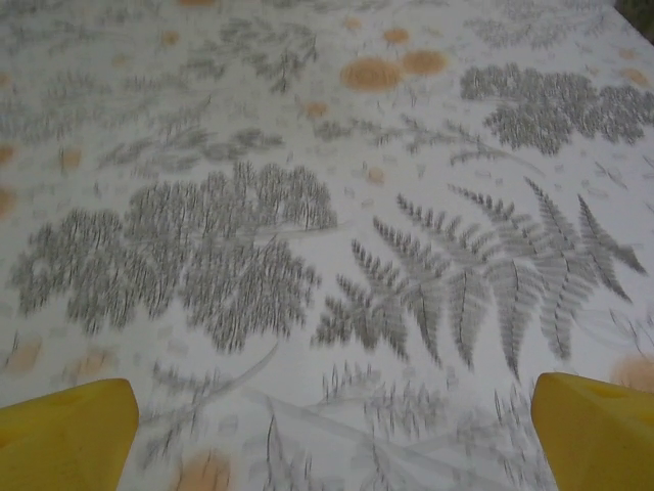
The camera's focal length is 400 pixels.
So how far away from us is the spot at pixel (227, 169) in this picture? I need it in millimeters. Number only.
222
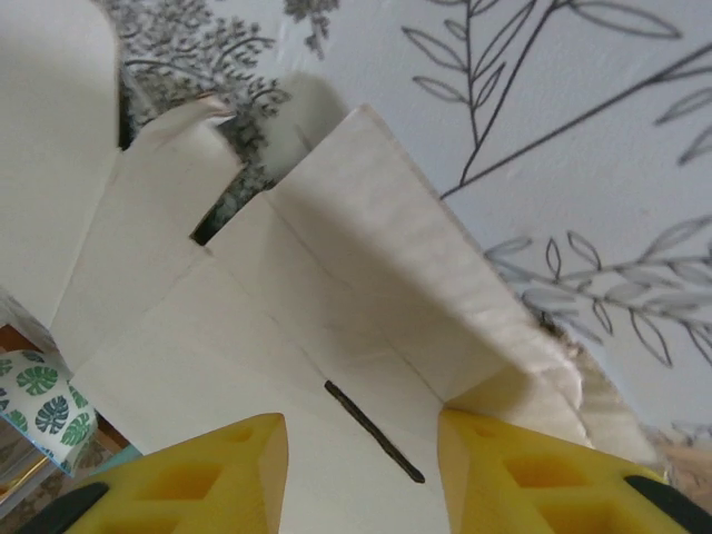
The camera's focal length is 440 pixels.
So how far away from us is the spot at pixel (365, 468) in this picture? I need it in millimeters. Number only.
138
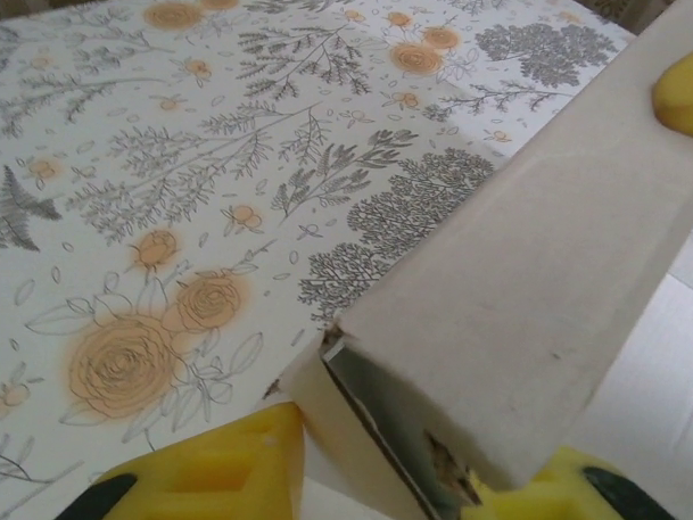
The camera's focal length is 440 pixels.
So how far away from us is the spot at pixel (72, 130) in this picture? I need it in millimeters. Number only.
249
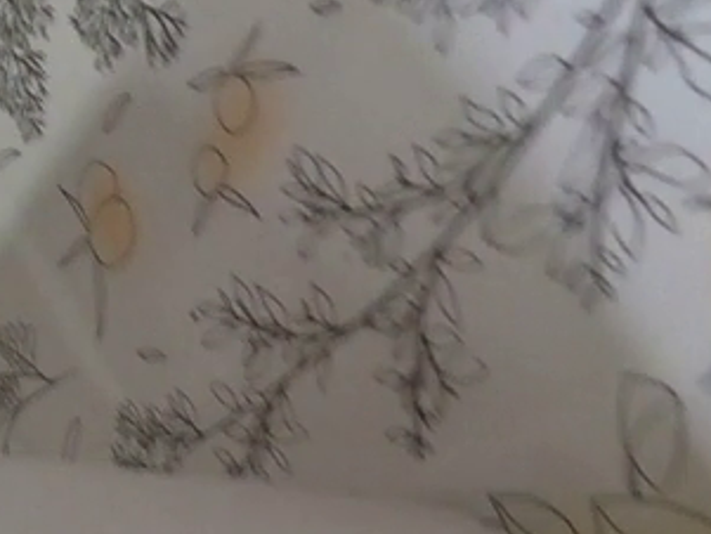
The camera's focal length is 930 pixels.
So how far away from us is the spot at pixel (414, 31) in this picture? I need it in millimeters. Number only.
91
